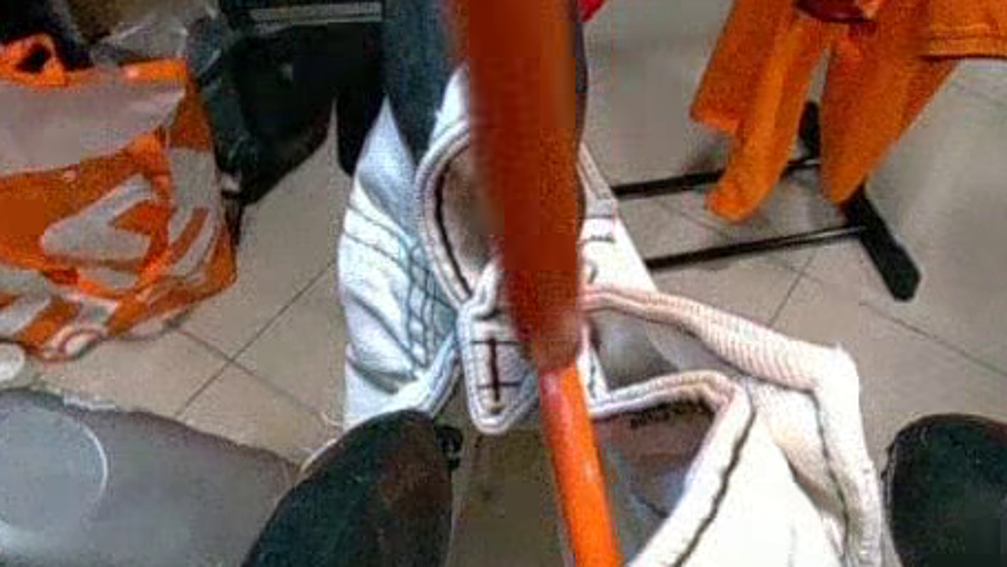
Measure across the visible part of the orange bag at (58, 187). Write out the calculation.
Actual size ~ 32.5 cm
Opposite edges: (21, 43), (98, 337)
Size in the image = sqrt((98 - 21)**2 + (337 - 43)**2) = 304 px
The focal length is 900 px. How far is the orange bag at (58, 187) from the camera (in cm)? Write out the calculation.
Depth = focal length * actual size / size in the image = 900 * 32.5 / 304 = 96.2 cm
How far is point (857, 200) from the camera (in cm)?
121.9
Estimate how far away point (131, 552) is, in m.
0.37
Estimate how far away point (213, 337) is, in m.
1.10
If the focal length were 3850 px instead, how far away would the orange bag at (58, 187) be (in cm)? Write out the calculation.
Depth = focal length * actual size / size in the image = 3850 * 32.5 / 304 = 411.6 cm
